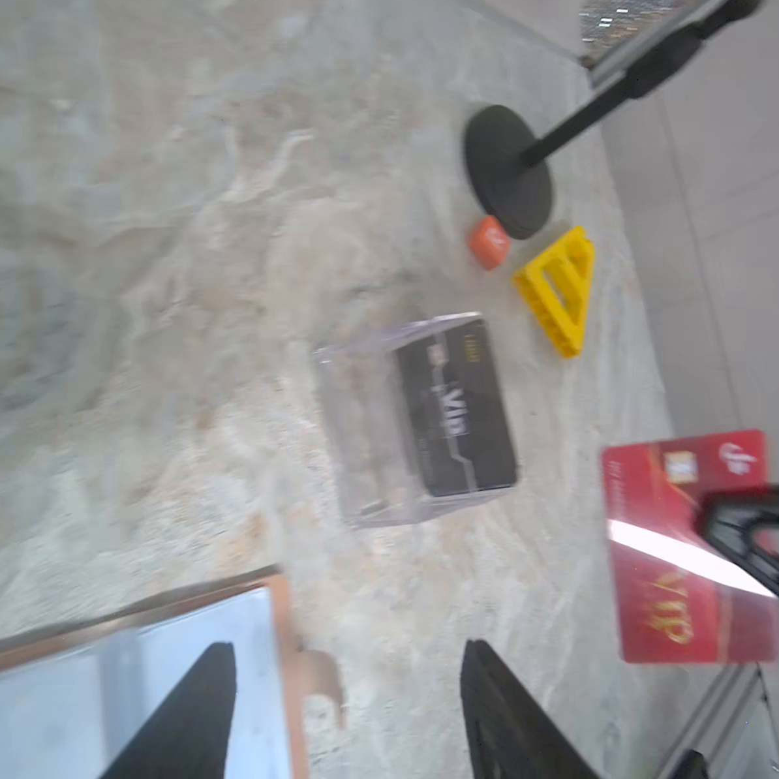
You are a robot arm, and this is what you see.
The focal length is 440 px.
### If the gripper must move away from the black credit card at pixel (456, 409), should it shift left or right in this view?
left

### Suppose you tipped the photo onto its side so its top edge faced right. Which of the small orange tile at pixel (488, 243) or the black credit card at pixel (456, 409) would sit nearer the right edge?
the small orange tile

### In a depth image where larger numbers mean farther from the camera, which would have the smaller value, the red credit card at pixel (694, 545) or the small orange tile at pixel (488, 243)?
the red credit card

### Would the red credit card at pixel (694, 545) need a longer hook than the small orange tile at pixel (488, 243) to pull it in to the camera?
no

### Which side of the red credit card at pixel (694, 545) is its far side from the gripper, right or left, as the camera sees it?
right

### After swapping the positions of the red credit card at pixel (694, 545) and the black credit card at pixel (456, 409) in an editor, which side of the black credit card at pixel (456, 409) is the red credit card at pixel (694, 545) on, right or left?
left

